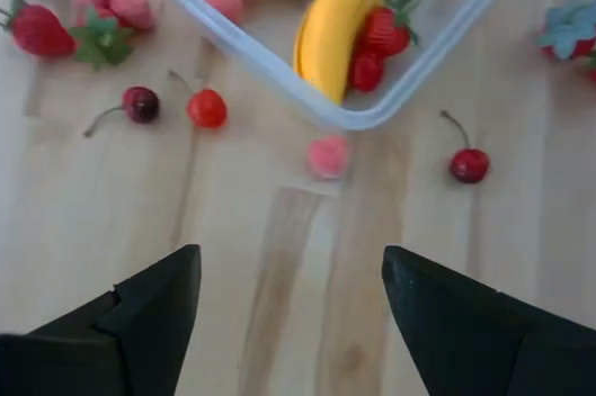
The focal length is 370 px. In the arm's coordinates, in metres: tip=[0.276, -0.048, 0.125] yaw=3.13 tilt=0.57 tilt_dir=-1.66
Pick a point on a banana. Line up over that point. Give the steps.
Banana: at (338, 11)
Spot straight below the gripper: (268, 270)
Gap right in the image: about 0.042 m
Gap up in the image: about 0.153 m
Image right, in the arm's axes = (cos(yaw), sin(yaw)) = (cos(3.13), sin(3.13)) = (-1.000, 0.012)
Image up, in the arm's axes = (-sin(yaw), cos(yaw)) = (-0.012, -1.000)
Move = gap right * image right + gap up * image up = 0.042 * (-1.000, 0.012) + 0.153 * (-0.012, -1.000) = (-0.044, -0.152) m
New position = tip + move = (0.276, -0.048) + (-0.044, -0.152) = (0.232, -0.200) m
Length of the move = sqrt((-0.044)^2 + (-0.152)^2) = 0.158 m
Lined up before the move (within 0.02 m)? 0.158 >= 0.02, so no
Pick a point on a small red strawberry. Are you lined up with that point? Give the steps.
Small red strawberry: at (367, 63)
Spot straight below the gripper: (268, 270)
Gap right in the image: about 0.062 m
Gap up in the image: about 0.126 m
Image right, in the arm's axes = (cos(yaw), sin(yaw)) = (cos(3.13), sin(3.13)) = (-1.000, 0.012)
Image up, in the arm's axes = (-sin(yaw), cos(yaw)) = (-0.012, -1.000)
Move = gap right * image right + gap up * image up = 0.062 * (-1.000, 0.012) + 0.126 * (-0.012, -1.000) = (-0.064, -0.125) m
New position = tip + move = (0.276, -0.048) + (-0.064, -0.125) = (0.212, -0.173) m
Length of the move = sqrt((-0.064)^2 + (-0.125)^2) = 0.140 m
Lined up (within 0.02 m)? 0.140 >= 0.02, so no
